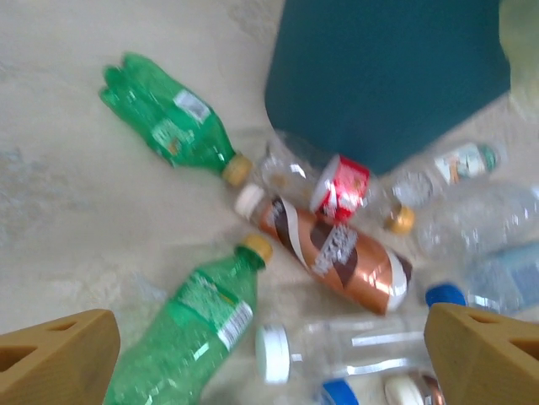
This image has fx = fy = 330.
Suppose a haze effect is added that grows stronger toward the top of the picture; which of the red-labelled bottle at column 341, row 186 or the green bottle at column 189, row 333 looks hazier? the red-labelled bottle
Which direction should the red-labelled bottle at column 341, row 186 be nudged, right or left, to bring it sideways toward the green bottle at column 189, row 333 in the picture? left
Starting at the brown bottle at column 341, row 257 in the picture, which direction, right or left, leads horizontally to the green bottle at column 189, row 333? left
